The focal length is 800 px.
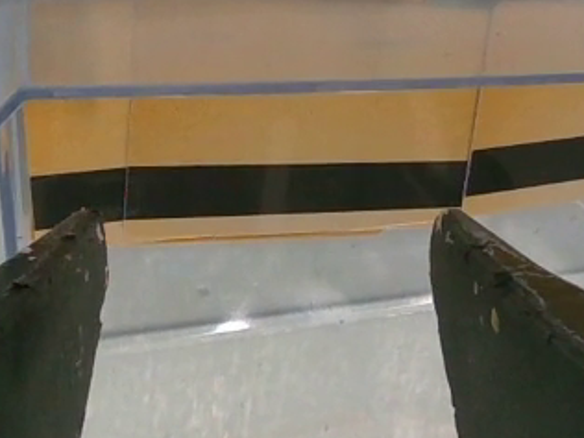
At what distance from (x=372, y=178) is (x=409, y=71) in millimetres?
28

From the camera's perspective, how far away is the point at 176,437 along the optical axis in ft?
0.721

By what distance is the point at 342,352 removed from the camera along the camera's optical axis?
0.224m

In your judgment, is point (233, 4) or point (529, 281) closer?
point (529, 281)

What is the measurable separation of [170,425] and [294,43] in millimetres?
108

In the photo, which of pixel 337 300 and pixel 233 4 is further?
pixel 337 300

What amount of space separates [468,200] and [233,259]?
0.207 ft

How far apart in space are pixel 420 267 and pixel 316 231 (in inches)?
1.41

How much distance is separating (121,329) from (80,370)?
6.4 cm

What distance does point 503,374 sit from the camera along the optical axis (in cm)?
10.7

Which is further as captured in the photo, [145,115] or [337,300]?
[337,300]

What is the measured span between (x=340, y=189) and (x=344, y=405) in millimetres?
72

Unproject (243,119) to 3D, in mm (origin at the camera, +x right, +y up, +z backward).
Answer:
(-11, 23, -177)

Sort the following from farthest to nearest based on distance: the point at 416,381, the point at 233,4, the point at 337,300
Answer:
the point at 416,381 → the point at 337,300 → the point at 233,4

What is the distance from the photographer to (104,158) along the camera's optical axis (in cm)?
17.0

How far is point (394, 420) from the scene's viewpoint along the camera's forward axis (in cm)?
24.5

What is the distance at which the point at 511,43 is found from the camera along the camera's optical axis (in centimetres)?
19.2

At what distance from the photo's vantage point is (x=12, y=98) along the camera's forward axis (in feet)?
0.519

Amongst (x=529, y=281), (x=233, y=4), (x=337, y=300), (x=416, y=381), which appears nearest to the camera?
(x=529, y=281)

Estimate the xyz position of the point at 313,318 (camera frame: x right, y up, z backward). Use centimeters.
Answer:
(0.5, -2.6, -21.5)

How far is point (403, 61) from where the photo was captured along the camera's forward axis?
0.184 m

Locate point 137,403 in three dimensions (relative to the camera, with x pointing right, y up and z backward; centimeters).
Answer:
(-4.0, -4.7, -21.0)

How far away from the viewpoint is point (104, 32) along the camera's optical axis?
15.8 cm
